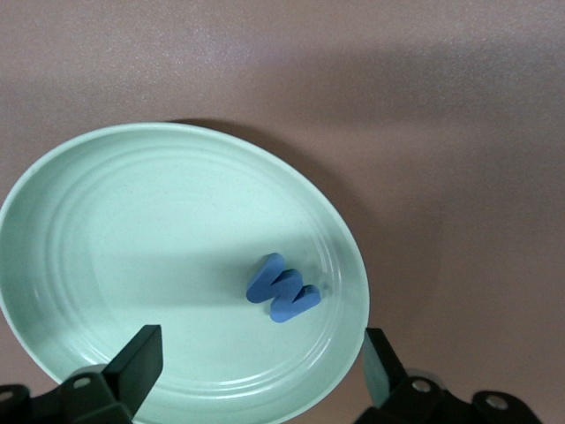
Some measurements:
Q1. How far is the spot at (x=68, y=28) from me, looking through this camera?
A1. 6.2 in.

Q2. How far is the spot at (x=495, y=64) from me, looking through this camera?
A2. 6.3 in.

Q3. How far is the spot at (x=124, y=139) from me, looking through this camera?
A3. 6.3 in.

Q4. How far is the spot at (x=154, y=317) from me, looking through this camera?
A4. 8.5 in.

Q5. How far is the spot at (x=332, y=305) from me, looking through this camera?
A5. 7.9 in.

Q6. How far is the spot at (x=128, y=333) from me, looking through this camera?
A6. 8.7 in.

